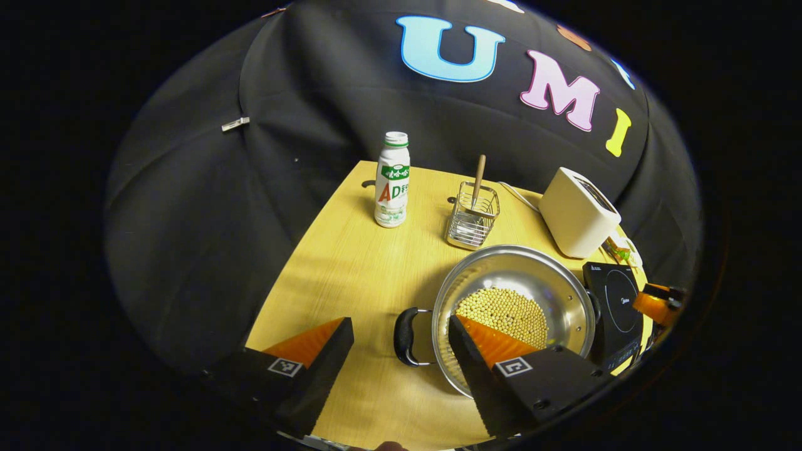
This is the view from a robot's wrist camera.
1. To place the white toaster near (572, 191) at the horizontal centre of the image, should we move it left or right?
left
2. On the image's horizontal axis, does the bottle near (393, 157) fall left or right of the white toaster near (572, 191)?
left
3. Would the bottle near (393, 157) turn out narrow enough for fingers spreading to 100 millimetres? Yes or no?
yes
